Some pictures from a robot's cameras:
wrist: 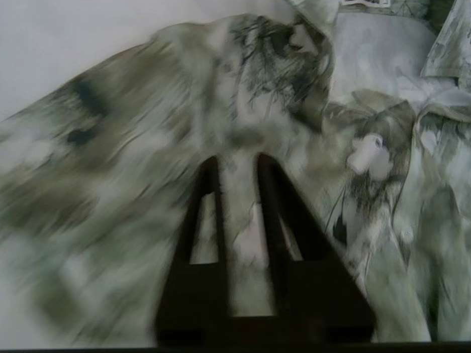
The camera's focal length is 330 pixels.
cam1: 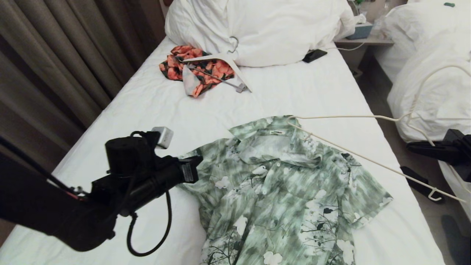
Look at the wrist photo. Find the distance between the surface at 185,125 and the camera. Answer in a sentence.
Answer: I'd estimate 23.0 centimetres.
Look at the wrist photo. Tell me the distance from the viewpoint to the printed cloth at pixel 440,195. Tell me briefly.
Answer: Approximately 30.2 centimetres.
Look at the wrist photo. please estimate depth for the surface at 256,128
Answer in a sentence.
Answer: The camera is 24.2 centimetres from the surface at 256,128.
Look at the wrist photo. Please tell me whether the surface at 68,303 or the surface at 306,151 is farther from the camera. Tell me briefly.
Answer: The surface at 306,151.
